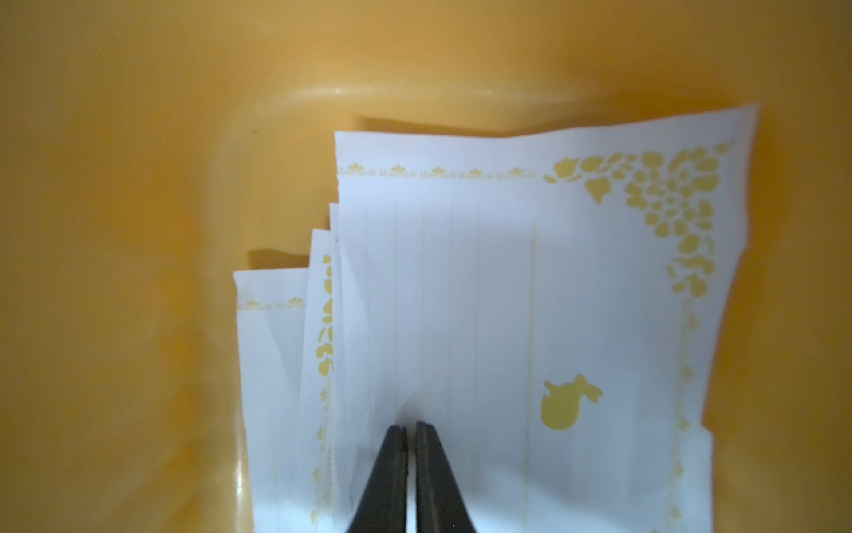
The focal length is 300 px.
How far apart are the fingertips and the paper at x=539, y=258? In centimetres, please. about 6.6 cm
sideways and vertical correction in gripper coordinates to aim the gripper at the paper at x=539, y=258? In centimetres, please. right 3.7 cm, up 5.1 cm
